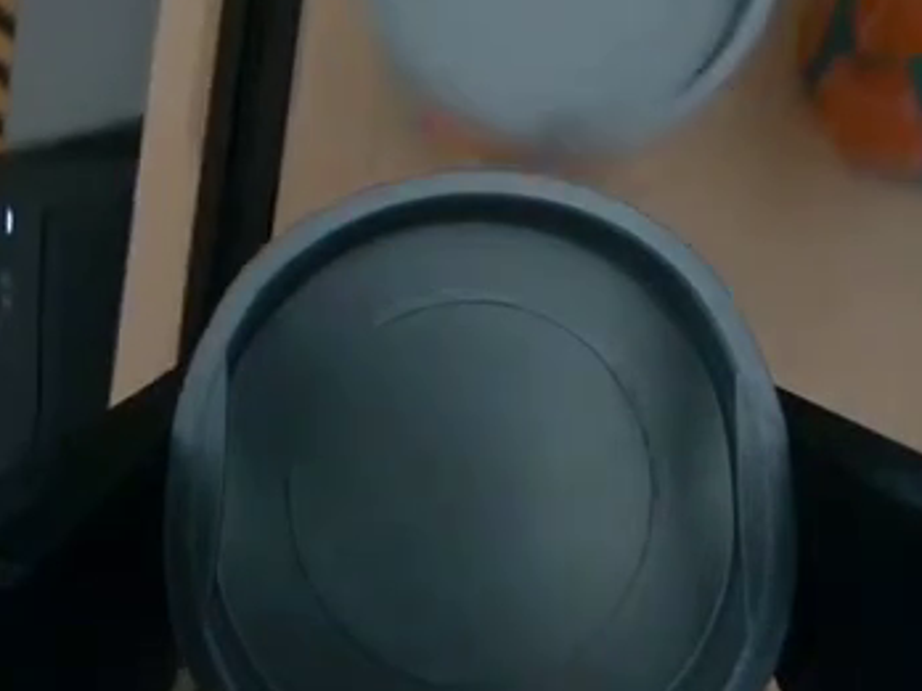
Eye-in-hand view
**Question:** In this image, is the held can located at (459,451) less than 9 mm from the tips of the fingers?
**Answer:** No.

